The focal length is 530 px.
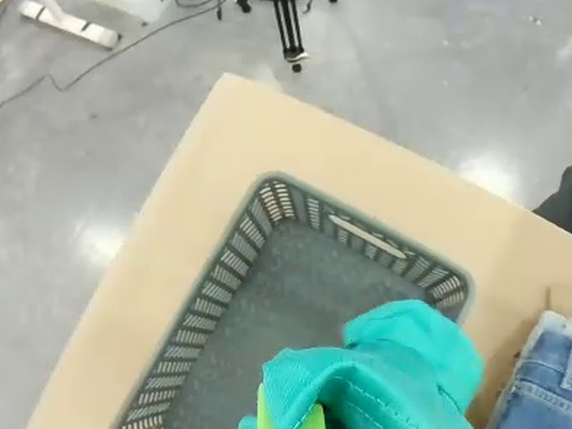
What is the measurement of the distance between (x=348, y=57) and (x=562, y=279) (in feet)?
3.982

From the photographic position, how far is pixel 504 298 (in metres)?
0.547

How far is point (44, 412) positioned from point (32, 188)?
1231 mm

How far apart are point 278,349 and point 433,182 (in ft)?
0.843

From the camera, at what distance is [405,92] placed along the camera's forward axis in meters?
1.562

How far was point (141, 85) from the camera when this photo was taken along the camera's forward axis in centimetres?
166.4

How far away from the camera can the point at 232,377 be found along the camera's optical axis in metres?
0.552

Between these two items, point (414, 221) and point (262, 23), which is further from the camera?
point (262, 23)

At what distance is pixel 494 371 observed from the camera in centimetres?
52.8

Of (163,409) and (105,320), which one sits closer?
(163,409)

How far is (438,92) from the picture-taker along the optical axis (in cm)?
155.2

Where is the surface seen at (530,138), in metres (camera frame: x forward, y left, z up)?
(1.484, -0.747, 0.239)

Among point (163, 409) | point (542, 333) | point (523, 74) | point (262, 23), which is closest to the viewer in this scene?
point (542, 333)

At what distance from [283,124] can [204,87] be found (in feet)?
3.559

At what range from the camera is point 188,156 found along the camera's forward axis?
62.5cm

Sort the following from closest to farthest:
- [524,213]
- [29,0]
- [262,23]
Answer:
[524,213], [262,23], [29,0]

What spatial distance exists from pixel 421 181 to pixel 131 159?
3.950ft

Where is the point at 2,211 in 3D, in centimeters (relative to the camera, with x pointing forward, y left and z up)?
(161.1, 96.2, 2.1)

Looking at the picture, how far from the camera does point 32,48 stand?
1.766m

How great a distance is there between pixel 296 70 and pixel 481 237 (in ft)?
3.830

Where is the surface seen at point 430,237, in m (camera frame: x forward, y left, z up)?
(0.574, -0.161, -0.025)

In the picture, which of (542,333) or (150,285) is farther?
(150,285)

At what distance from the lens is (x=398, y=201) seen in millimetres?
587
